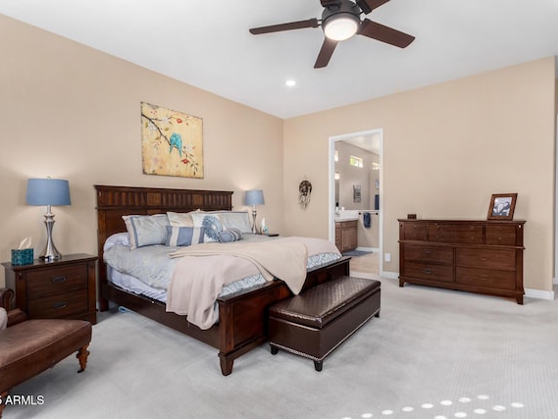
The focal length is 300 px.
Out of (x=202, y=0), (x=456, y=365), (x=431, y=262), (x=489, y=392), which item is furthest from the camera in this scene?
(x=431, y=262)

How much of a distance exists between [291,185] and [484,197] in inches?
135

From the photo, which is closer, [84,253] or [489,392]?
[489,392]

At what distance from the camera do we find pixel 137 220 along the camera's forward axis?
3484mm

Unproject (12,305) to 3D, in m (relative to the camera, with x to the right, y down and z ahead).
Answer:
(-2.12, 0.76, 2.46)

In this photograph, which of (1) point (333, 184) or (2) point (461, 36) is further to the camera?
(1) point (333, 184)

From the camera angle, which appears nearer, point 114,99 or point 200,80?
point 114,99

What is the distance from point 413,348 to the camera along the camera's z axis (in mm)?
2477

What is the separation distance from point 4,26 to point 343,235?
653cm

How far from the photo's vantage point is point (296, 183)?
6.23 meters

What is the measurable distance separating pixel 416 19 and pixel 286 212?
4.15 metres

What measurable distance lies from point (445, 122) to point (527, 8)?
5.85ft

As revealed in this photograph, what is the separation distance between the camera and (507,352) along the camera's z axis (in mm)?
2385

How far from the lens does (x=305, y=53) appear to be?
141 inches

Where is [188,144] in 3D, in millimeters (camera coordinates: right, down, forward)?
(-1340, -968, 4530)

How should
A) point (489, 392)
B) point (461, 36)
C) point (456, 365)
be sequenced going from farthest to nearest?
point (461, 36) → point (456, 365) → point (489, 392)

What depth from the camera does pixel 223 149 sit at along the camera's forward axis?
16.8 ft

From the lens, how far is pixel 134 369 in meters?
2.28

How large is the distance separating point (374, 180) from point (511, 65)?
623cm

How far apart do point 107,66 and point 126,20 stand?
89cm

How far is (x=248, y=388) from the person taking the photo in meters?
2.02

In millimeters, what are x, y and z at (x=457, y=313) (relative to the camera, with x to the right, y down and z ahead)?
(1985, 1153, 3270)

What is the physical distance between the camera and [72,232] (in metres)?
3.40
